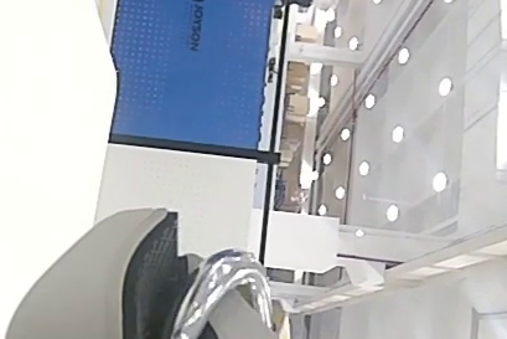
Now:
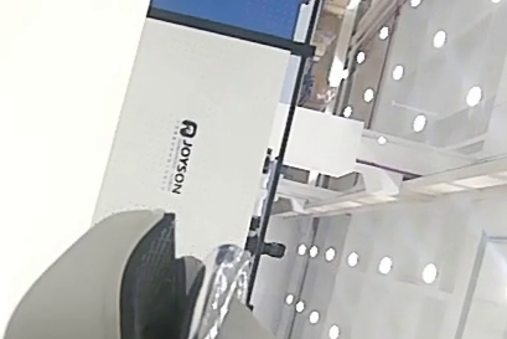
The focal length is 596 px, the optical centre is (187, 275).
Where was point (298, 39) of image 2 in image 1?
[263, 148]
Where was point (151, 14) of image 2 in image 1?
[113, 140]
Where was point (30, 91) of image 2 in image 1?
out of view
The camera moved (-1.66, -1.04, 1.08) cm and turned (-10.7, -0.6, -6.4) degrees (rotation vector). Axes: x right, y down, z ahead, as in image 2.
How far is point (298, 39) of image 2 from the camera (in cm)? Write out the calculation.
Match in image 1: (263, 148)
Lens distortion: small
Without the rotation = (263, 148) rotated by (10.7, 0.6, 6.4) degrees = (295, 36)
Shift in x = 295 - 298 = -3 px, too small to triangulate
Estimated depth ≈ 308.7 cm
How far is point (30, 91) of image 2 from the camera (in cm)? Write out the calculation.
Match in image 1: out of view, so can't triangulate
Estimated depth ≈ 36.0 cm
